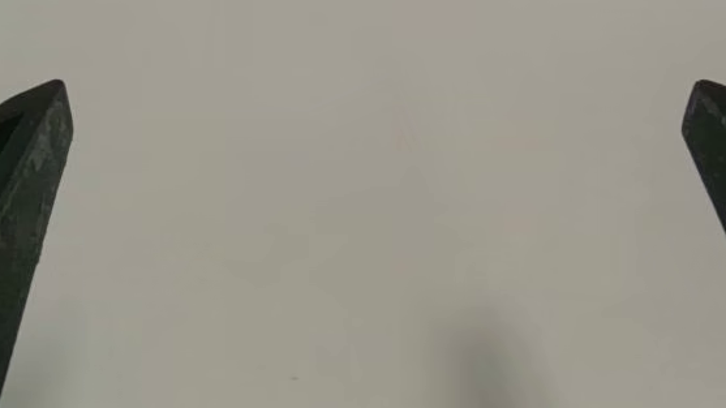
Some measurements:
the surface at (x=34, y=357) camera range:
22.0 cm
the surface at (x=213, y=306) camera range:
22.0 cm
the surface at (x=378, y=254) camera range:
22.1 cm
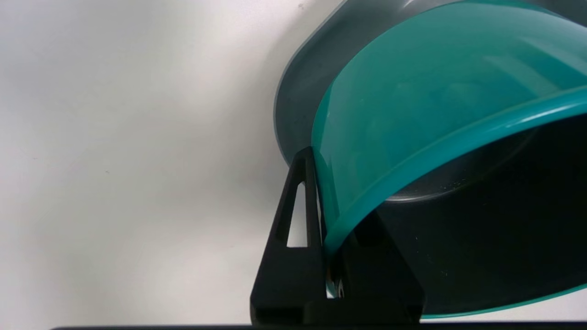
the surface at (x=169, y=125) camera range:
17.7 cm
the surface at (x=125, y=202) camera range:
19.7 cm
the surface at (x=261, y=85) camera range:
16.3 cm
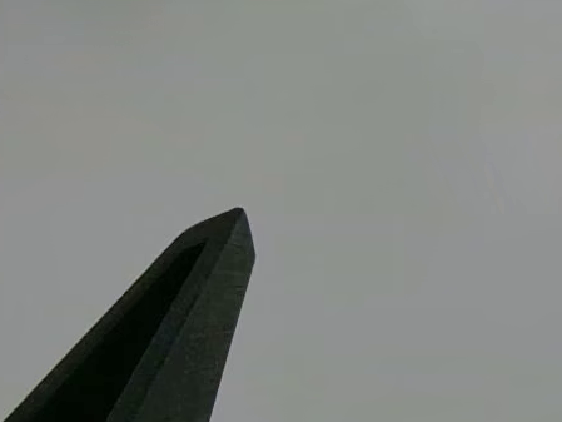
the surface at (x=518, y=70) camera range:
35.3 cm
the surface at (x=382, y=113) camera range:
34.7 cm
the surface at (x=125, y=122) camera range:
38.1 cm
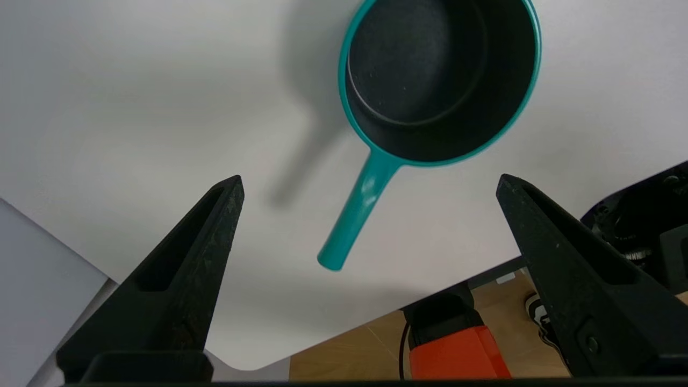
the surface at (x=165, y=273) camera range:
8.3 cm
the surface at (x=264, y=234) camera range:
32.2 cm
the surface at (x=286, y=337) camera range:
39.1 cm
